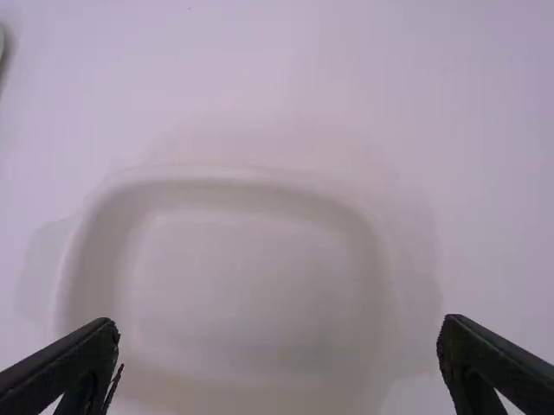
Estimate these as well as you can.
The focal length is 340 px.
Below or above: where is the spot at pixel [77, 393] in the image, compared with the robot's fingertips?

below

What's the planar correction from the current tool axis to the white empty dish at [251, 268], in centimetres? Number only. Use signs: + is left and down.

(+1.9, +6.0)

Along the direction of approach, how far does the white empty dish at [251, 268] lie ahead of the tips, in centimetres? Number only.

11.7

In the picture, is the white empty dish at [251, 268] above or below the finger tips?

above

